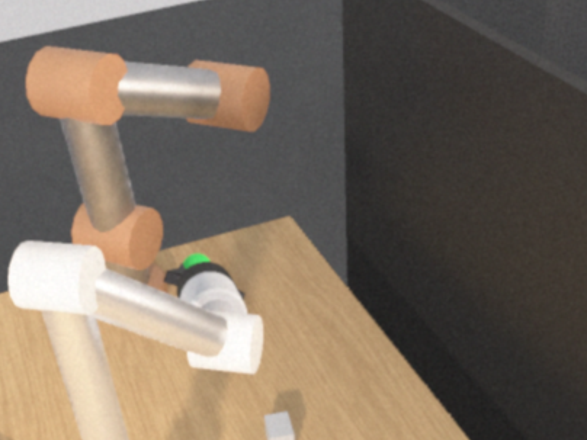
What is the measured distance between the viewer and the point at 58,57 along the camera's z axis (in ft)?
4.103

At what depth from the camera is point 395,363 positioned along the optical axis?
135.8 centimetres

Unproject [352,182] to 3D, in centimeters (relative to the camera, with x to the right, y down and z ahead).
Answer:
(11.1, -7.2, 171.2)

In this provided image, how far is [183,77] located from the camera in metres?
1.357

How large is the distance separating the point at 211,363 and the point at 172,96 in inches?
23.04

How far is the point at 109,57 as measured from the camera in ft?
4.097

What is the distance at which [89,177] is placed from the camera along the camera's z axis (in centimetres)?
133.9

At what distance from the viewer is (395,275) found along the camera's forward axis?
1.630m

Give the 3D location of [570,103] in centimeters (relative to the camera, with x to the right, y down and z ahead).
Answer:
(31.2, -13.1, 104.8)

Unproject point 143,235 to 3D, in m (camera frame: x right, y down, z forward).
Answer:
(-0.242, 0.025, 1.422)

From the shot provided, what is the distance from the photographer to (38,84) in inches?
49.21

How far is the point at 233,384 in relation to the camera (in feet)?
4.374

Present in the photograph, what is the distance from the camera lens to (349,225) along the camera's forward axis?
70.20 inches
